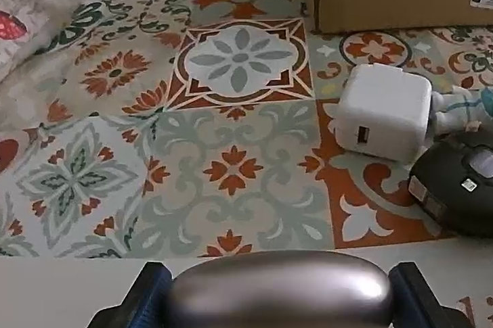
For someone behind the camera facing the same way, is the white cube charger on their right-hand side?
yes
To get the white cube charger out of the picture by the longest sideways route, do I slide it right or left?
left
